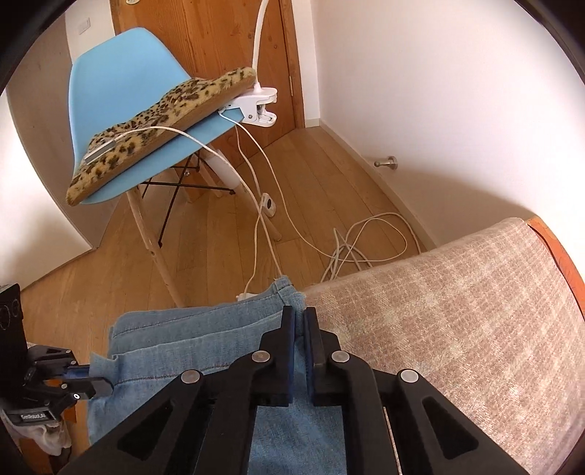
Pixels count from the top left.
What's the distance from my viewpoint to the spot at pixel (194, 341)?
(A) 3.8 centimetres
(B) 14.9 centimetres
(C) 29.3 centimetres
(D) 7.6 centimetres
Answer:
(B) 14.9 centimetres
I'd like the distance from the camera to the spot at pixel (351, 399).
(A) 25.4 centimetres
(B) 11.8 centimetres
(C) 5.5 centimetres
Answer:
(C) 5.5 centimetres
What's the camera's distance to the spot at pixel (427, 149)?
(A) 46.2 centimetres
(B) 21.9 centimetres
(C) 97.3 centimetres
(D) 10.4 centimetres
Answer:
(A) 46.2 centimetres
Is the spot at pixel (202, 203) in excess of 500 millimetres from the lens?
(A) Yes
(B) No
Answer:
(A) Yes
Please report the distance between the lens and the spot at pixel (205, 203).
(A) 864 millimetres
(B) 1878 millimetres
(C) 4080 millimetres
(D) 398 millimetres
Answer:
(A) 864 millimetres
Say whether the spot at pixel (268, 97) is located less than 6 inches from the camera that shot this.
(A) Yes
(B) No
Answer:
(B) No
